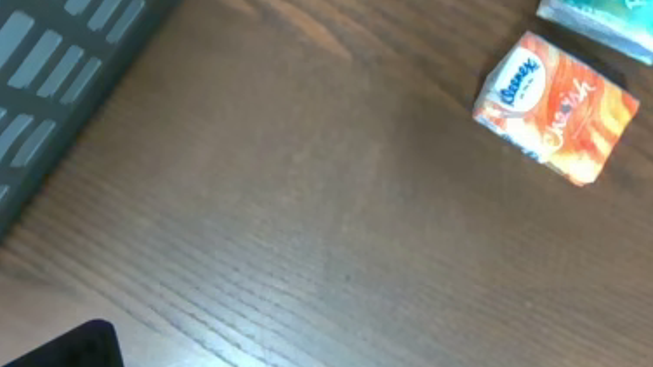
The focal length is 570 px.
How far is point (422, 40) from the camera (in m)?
0.329
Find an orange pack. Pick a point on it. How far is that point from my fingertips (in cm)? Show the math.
Where the fingertips would meet: pixel (380, 354), depth ≈ 9.5 cm
Orange pack: pixel (549, 103), depth ≈ 29.8 cm
Forward = object depth − fingertip depth = 29.8 − 9.5 = 20.3 cm
Right of the fingertips ≈ 8.7 cm
Down from the fingertips ≈ -6.1 cm
Distance = √(forward² + right² + down²) = √(20.3² + 8.7² + (-6.1)²) = 22.9 cm
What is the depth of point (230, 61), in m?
0.324
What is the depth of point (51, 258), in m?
0.307
